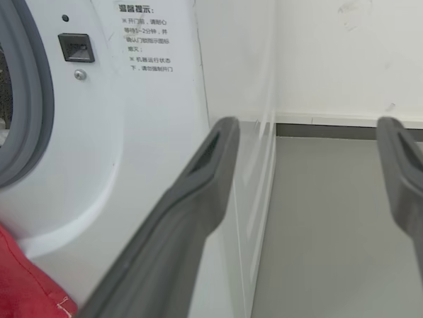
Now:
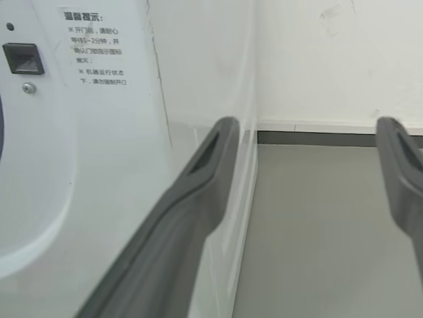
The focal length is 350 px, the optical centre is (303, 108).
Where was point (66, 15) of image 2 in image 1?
[121, 7]
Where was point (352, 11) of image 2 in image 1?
[370, 6]
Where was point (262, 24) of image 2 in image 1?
[281, 19]
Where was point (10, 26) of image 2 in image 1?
[65, 18]
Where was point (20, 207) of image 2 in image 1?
[65, 187]
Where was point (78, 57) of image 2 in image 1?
[129, 46]
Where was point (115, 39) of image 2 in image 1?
[163, 29]
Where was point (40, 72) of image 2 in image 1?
[90, 60]
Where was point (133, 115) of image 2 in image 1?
[176, 100]
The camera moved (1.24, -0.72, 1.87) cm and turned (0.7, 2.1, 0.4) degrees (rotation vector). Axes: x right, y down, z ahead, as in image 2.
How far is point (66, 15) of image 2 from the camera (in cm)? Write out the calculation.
Match in image 1: (121, 7)
Lens distortion: small
Corrected for the turn = (121, 7) rotated by (-0.7, -2.1, -0.4) degrees = (104, 11)
Shift in x = 104 − 66 = 38 px
Pixels from centre = 104 − 303 = -199 px
Depth = (focal length × move right − pixels from centre × move ahead) ÷ shift = (350 × 1.24 − (-199) × 1.87) ÷ 38 = (434 − (-372.13)) ÷ 38 = 806.13 ÷ 38 = 21.2 cm
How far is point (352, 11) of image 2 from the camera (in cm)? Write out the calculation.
Match in image 1: (370, 6)
Lens distortion: small
Corrected for the turn = (370, 6) rotated by (-0.7, -2.1, -0.4) degrees = (356, 11)
Shift in x = 356 − 352 = 4 px, too small to triangulate
Depth ≈ 83.6 cm
